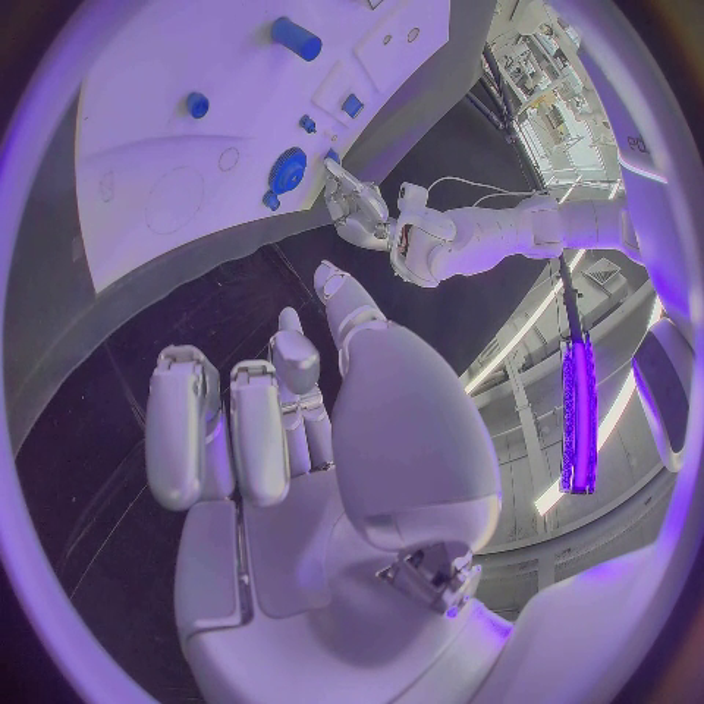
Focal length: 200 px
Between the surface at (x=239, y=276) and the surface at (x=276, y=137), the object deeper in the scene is the surface at (x=239, y=276).
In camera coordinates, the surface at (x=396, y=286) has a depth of 40 inches.
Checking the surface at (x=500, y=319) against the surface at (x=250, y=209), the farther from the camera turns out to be the surface at (x=500, y=319).
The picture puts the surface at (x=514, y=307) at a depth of 41 inches.
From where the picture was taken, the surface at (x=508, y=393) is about 83 inches away.
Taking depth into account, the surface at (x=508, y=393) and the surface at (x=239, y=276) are 120 inches apart.
